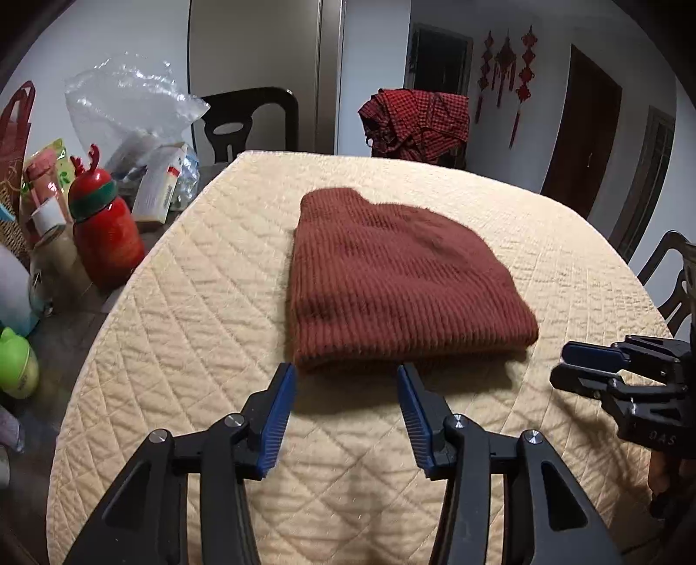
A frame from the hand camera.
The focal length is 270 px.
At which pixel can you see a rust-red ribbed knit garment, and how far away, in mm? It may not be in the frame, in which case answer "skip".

392,278, 171 mm

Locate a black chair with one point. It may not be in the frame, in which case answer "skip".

235,109

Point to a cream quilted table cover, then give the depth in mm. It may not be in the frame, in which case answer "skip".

209,278, 223 mm

